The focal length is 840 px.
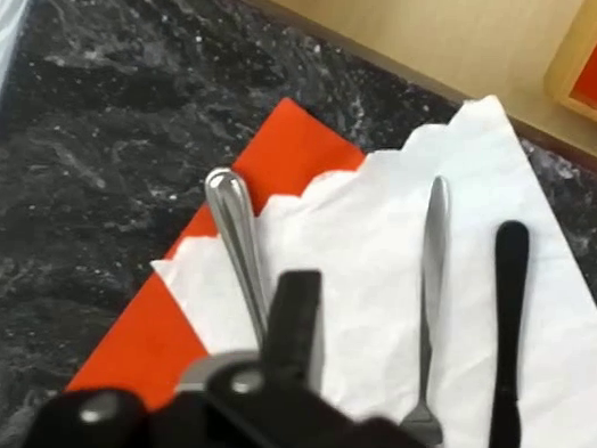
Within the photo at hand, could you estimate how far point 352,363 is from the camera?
44.9 cm

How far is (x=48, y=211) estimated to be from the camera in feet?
1.47

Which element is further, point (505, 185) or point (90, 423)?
point (505, 185)

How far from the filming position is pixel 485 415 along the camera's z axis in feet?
1.48

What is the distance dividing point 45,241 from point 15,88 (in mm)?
81

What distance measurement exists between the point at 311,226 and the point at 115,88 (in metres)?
0.12

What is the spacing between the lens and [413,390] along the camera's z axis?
1.478 feet

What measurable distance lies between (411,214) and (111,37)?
168mm

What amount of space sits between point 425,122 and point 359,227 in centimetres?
6.3

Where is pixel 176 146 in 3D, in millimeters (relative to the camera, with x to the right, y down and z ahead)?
(-60, -38, 425)

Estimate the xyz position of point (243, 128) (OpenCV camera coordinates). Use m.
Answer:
(-0.026, -0.047, 0.415)

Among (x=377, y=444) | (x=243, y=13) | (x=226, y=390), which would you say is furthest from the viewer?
(x=243, y=13)

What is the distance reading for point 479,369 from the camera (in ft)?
1.44

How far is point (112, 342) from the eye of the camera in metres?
0.47

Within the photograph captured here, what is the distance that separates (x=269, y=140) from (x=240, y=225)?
4.6 centimetres

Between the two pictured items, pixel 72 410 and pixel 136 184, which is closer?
pixel 72 410

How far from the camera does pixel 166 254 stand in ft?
1.46

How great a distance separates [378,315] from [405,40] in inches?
7.76

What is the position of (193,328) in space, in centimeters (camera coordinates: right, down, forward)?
(-5.5, 5.6, 45.8)

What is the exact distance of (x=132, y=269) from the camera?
1.487 ft

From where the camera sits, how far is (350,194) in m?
0.42

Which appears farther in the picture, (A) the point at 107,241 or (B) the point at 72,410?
(A) the point at 107,241

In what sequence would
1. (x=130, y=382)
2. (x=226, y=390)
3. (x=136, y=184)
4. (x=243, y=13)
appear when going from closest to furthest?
(x=226, y=390) → (x=243, y=13) → (x=136, y=184) → (x=130, y=382)
